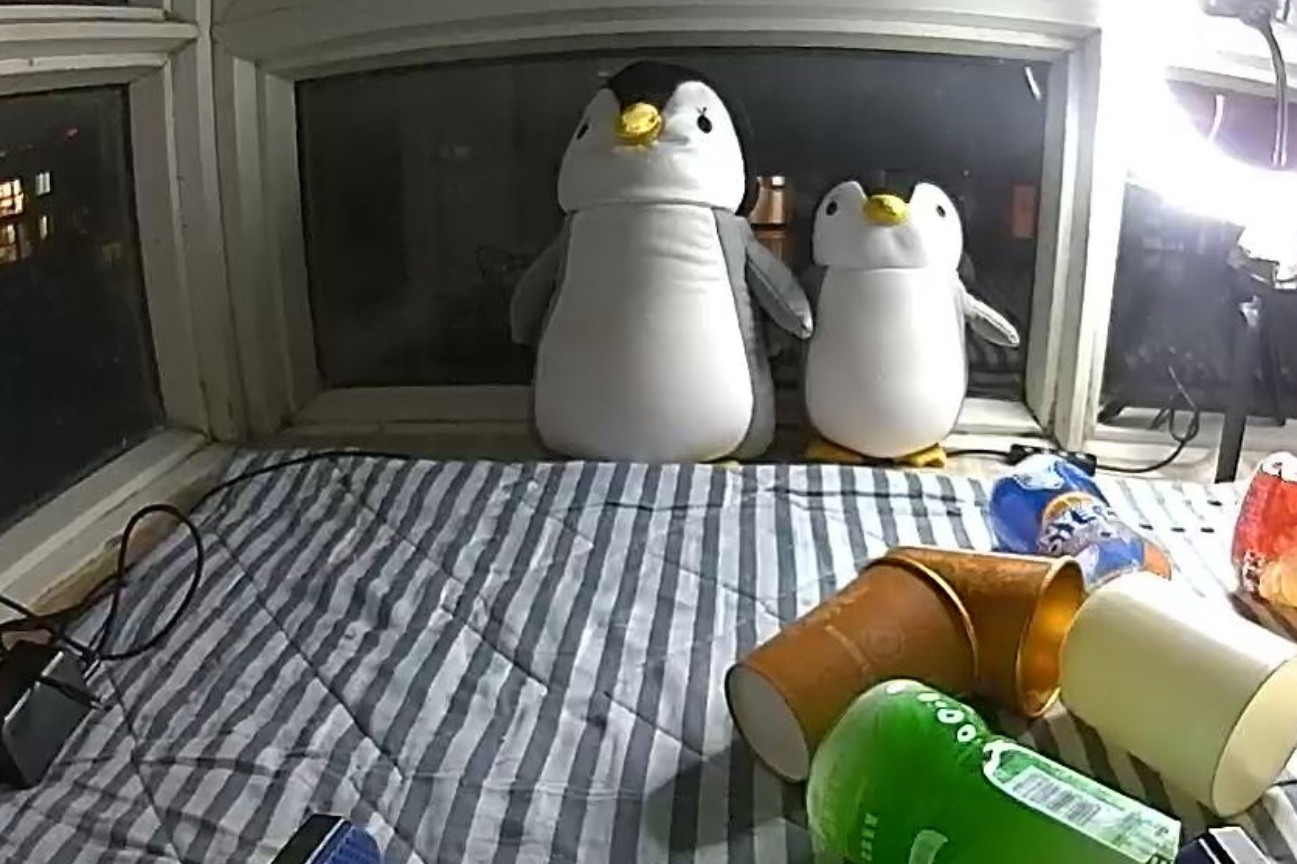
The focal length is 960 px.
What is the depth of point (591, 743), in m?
0.392
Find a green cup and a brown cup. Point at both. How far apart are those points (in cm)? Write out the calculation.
Green cup: pixel (1035, 853), depth ≈ 26.9 cm
Brown cup: pixel (889, 622), depth ≈ 37.5 cm
Gap across the image ≈ 7.0 cm
Depth gap = 37.5 - 26.9 = 10.6 cm
Total distance = sqrt(gap across the image^2 + depth gap^2) = sqrt(7.0^2 + 10.6^2) = 12.7 cm
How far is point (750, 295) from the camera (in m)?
0.666
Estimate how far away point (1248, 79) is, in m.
0.599
